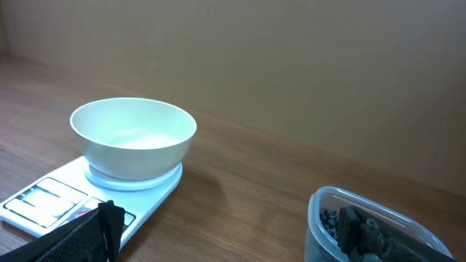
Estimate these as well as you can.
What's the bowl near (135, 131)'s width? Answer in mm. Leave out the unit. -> 132
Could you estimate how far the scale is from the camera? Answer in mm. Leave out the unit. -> 295
